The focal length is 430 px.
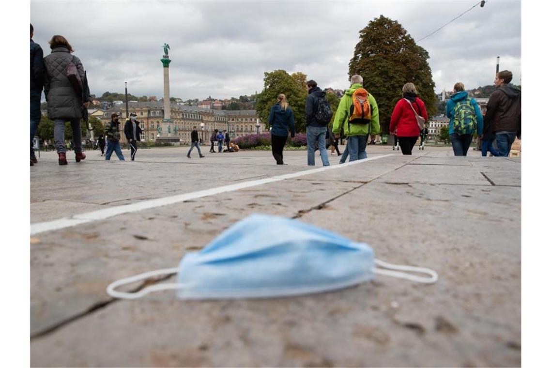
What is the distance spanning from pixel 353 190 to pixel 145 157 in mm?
17575

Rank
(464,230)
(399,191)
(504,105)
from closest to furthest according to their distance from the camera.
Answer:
(464,230), (399,191), (504,105)

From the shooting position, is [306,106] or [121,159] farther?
[121,159]

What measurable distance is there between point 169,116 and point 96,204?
2163 inches

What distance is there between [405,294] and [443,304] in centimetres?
11

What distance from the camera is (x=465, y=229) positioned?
6.77ft

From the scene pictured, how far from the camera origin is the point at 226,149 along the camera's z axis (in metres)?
29.5

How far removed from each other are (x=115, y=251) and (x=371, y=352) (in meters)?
1.07

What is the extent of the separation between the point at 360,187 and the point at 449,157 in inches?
241

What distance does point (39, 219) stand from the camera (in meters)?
2.76

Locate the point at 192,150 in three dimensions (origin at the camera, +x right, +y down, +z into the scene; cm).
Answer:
(-620, -246, 3172)

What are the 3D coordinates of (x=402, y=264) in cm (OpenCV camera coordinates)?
(44, 28, 147)

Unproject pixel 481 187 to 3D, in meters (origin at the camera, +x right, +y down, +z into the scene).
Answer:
(1.87, 0.03, 3.89)

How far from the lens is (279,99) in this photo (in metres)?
9.31

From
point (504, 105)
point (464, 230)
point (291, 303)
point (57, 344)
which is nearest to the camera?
point (57, 344)

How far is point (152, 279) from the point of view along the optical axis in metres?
1.30

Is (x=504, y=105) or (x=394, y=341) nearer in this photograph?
(x=394, y=341)

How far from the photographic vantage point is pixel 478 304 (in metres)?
1.15

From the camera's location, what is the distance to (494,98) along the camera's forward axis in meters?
8.58

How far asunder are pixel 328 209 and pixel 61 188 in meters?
3.54

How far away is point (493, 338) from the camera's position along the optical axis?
3.25ft

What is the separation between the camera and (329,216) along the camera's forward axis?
233 centimetres
